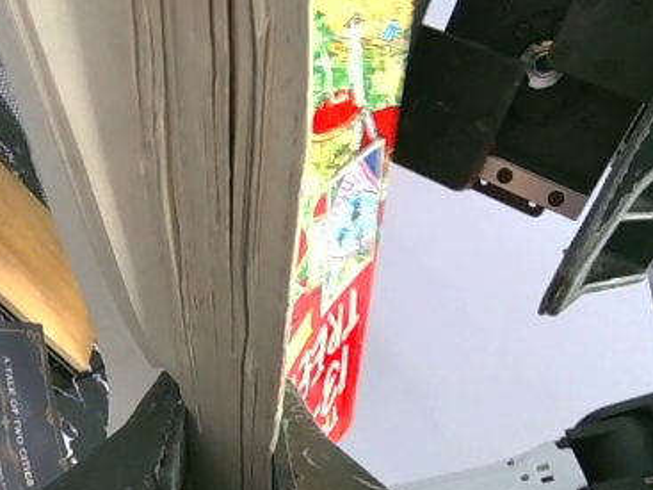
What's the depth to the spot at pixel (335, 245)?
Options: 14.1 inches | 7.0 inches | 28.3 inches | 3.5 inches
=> 7.0 inches
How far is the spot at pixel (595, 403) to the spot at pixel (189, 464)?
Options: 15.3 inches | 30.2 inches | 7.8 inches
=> 30.2 inches
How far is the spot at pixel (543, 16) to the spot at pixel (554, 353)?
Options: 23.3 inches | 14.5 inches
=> 23.3 inches
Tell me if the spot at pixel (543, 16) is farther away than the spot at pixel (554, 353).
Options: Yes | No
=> No
